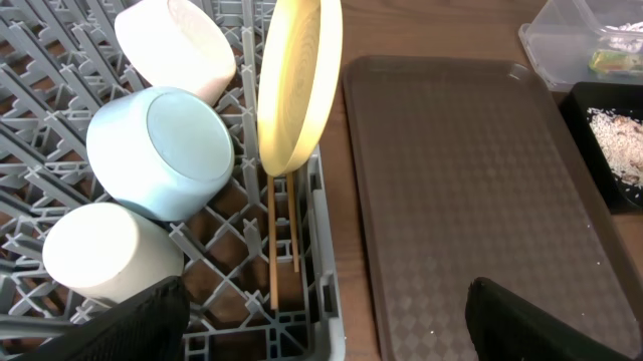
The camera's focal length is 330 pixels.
The photo places the plate at (298, 84) at a depth of thirty-two centimetres.
The plate at (298, 84) lies to the gripper's left.
